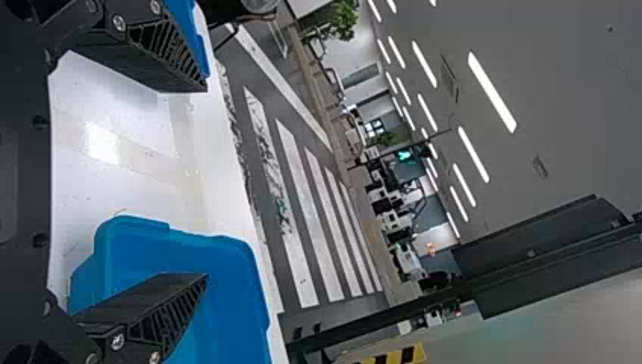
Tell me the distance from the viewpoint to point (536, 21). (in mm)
about 2872 millimeters
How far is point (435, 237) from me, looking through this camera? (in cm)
about 958.8 centimeters
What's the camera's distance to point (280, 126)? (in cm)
about 413.5 centimeters
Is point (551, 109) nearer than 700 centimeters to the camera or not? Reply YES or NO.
YES
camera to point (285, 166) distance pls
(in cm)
about 363.7 centimeters
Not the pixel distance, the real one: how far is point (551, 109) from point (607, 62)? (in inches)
about 38.4 inches
